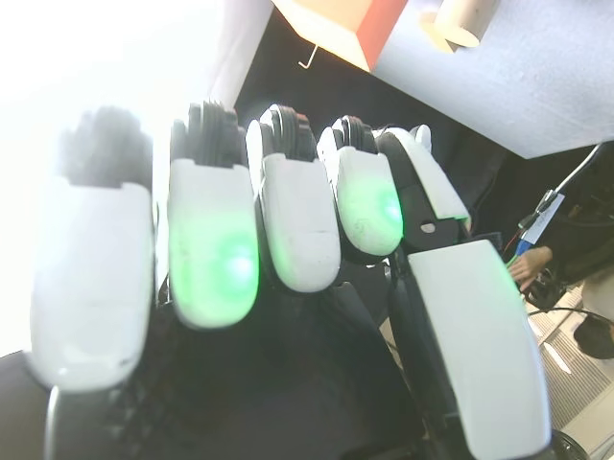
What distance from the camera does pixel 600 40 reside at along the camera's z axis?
0.769 feet
